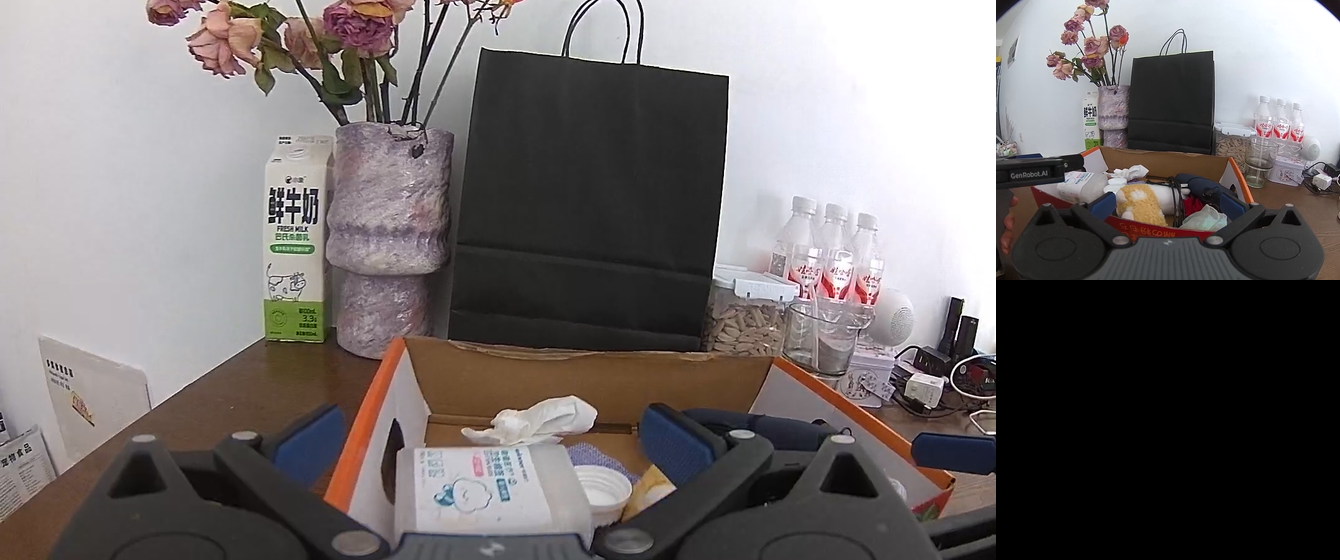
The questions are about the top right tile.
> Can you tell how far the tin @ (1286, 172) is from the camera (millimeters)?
346 mm.
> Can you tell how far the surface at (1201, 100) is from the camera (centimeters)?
39.1 cm.
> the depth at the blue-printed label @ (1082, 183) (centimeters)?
23.0 cm.
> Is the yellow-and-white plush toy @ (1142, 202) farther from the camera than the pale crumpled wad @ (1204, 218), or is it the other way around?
The yellow-and-white plush toy.
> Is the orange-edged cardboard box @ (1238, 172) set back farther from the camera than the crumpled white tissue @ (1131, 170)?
No.
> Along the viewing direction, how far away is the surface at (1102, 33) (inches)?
20.7 in.
